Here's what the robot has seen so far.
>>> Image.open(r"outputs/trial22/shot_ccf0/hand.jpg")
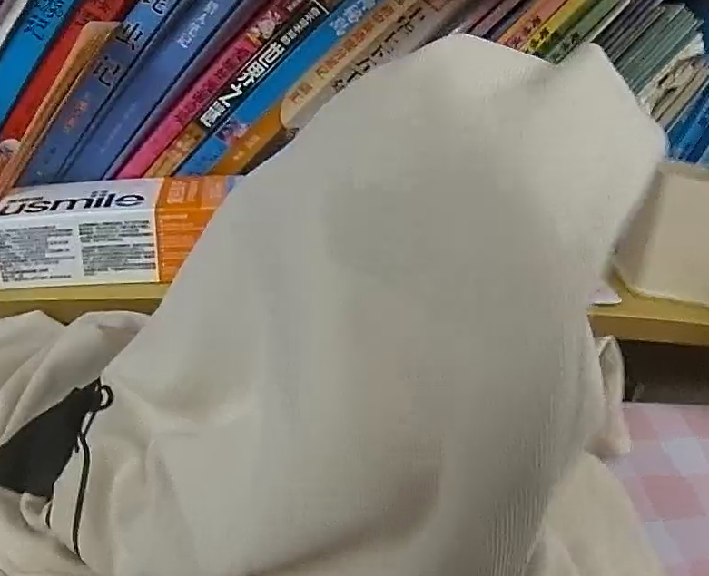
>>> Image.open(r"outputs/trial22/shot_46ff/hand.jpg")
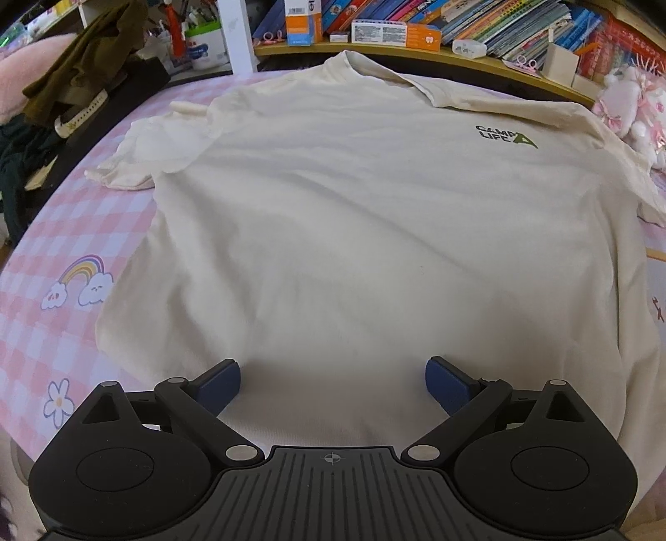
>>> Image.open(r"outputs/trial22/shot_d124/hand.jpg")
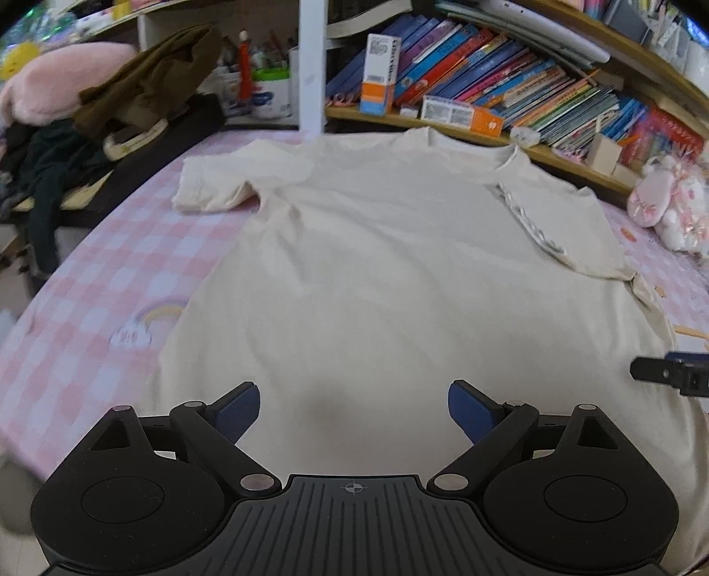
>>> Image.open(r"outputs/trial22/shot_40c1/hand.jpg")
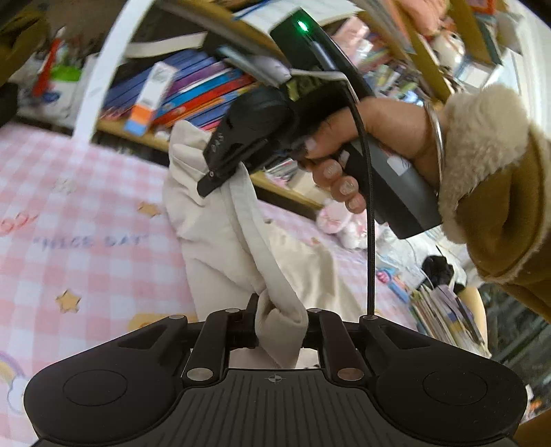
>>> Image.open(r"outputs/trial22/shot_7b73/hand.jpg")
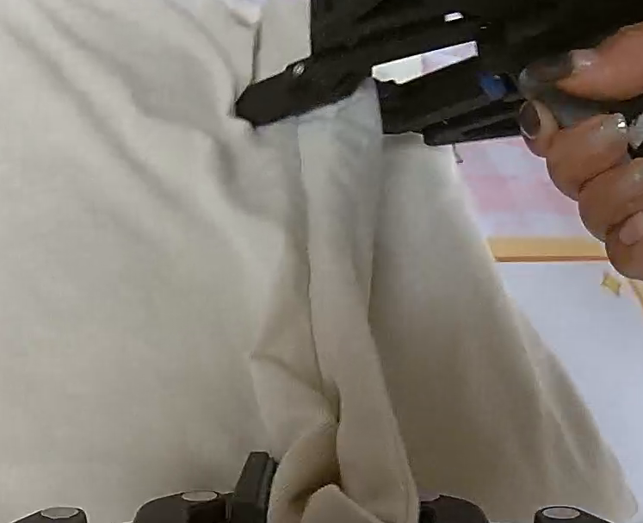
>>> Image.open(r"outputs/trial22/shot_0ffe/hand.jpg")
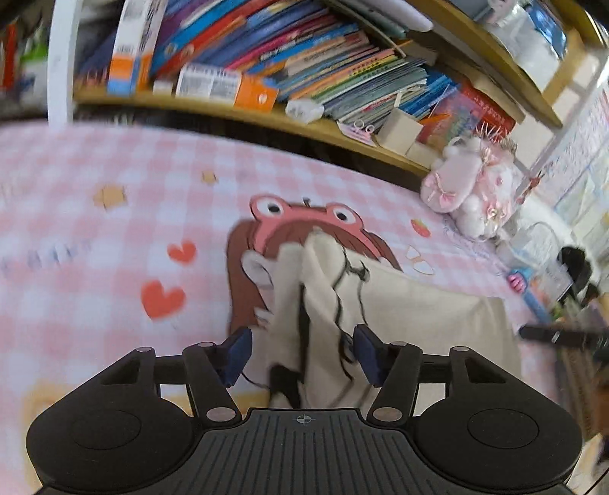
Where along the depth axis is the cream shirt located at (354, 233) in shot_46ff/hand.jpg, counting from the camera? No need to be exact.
~206 mm.

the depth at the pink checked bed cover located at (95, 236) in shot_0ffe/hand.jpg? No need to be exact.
~196 mm.

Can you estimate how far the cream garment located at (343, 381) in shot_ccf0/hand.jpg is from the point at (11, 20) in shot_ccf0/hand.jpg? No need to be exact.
~320 mm.

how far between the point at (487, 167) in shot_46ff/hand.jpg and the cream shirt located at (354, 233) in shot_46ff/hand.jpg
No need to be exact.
~156 mm.

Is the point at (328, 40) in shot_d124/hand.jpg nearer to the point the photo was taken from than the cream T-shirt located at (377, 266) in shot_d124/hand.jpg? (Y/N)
N.

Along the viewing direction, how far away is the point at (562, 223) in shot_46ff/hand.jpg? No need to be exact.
~210 mm.

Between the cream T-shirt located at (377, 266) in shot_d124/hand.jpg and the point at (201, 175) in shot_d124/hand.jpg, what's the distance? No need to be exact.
~282 mm.

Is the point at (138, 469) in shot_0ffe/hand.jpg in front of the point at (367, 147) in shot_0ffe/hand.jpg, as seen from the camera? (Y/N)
Y.

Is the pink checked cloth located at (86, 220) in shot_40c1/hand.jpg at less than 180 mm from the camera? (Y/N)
N.

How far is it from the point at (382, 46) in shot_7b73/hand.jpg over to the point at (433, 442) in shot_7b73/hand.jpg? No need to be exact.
~129 mm.

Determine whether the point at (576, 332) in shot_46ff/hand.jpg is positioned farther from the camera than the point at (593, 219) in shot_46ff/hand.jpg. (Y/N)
N.

